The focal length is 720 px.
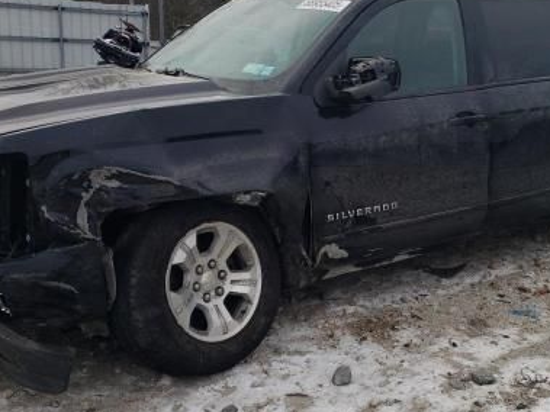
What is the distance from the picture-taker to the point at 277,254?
11.6 ft

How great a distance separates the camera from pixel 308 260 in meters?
3.63

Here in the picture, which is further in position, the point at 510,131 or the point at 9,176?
the point at 510,131

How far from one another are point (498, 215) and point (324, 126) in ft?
4.78

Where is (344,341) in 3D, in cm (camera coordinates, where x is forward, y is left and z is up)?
(380, -37, -71)

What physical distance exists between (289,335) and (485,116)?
167 centimetres

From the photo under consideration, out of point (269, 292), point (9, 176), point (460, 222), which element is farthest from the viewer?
point (460, 222)

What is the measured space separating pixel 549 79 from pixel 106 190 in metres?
2.96

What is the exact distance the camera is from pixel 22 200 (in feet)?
9.68

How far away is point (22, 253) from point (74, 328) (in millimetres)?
528

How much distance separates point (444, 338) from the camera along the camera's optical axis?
12.6ft

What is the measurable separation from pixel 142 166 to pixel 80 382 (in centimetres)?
111

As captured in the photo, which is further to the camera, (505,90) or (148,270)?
(505,90)

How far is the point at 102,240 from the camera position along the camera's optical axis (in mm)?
3078

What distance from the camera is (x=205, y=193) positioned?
316 centimetres

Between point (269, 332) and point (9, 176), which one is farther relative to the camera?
point (269, 332)

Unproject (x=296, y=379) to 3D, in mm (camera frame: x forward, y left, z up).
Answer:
(3440, -105, -815)

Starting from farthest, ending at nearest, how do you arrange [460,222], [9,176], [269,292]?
[460,222]
[269,292]
[9,176]

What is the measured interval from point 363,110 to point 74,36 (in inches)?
661

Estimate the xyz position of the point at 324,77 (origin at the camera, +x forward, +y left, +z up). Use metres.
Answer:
(3.57, -0.25, 0.64)

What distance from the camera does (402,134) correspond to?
3.77 meters

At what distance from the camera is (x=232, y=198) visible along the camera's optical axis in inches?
129

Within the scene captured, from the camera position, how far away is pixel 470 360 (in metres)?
3.60
